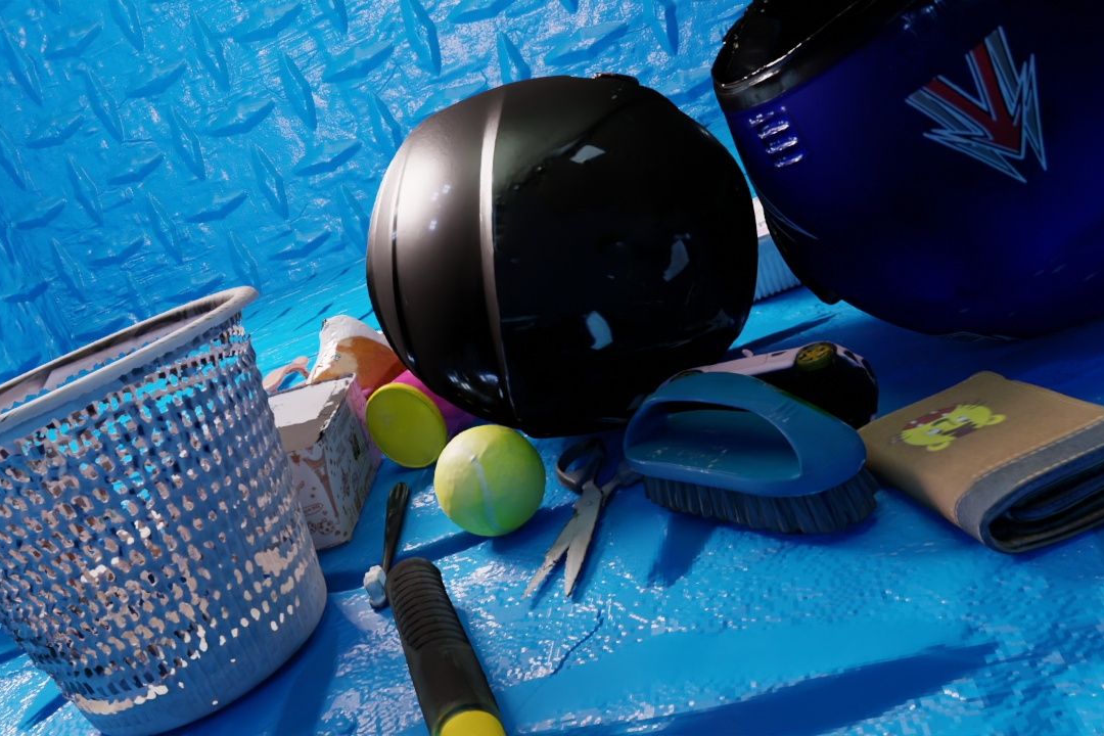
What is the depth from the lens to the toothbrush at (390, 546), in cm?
61.3
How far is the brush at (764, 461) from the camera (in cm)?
46.1
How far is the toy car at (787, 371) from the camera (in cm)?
51.8
